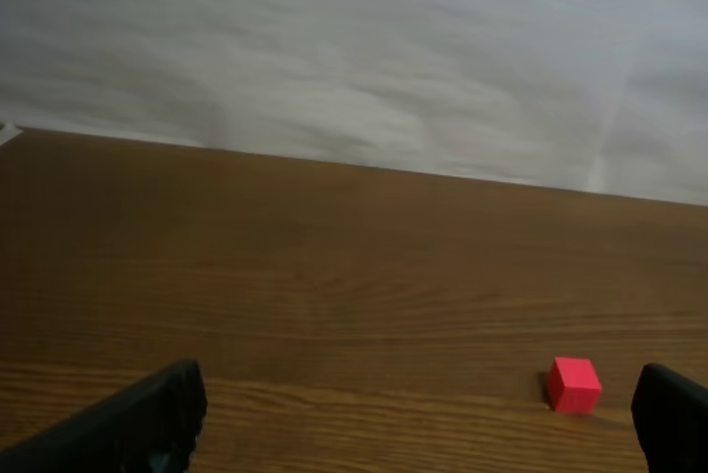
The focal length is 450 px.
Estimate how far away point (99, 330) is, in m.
0.326
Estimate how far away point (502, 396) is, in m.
0.316
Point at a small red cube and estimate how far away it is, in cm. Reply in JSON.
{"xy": [575, 384], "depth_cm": 29.9}
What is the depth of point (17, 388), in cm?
27.8
